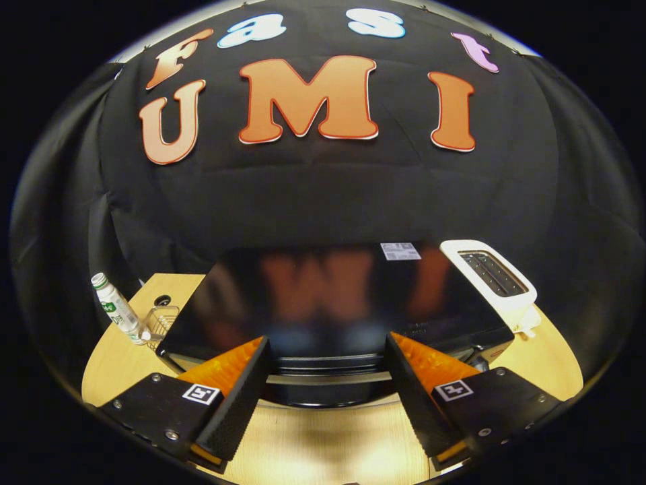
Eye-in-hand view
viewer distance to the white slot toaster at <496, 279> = 25.0 cm
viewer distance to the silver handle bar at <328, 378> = 12.1 cm
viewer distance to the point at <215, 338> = 14.4 cm
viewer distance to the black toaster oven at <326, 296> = 19.3 cm
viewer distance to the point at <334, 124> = 44.2 cm
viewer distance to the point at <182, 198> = 55.5 cm
